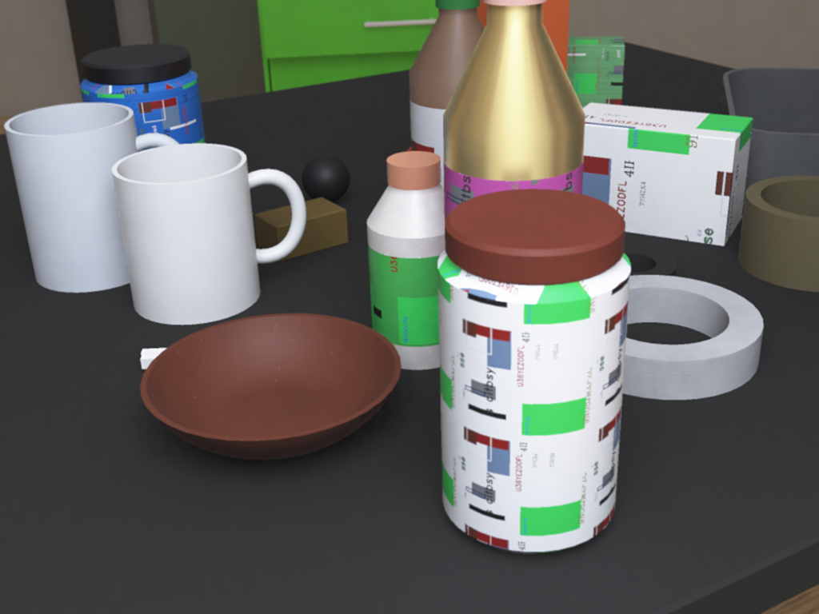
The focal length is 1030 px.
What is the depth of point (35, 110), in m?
0.726
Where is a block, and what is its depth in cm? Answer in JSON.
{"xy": [317, 232], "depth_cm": 76.0}
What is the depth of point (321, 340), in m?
0.591
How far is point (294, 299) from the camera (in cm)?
69.3
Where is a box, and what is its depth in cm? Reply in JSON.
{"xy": [668, 169], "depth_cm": 74.6}
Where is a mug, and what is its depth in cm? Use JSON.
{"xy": [74, 190], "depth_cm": 68.3}
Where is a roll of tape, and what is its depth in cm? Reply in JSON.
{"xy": [693, 361], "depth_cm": 55.1}
